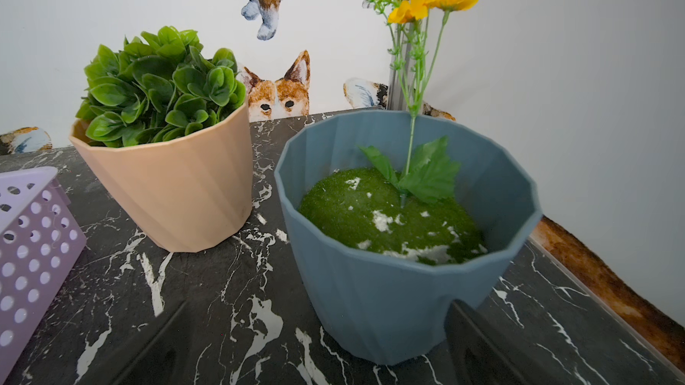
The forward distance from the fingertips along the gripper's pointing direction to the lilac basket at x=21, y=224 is 3.5 in.
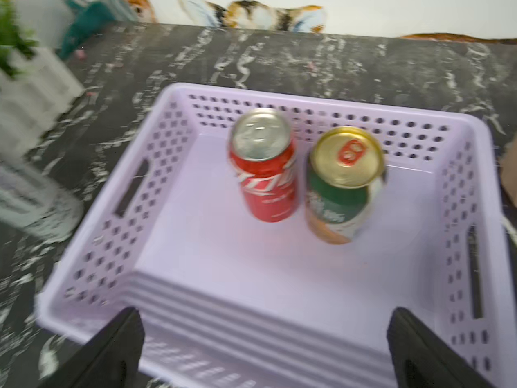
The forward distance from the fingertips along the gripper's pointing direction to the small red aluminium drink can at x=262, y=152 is 5.9 in.
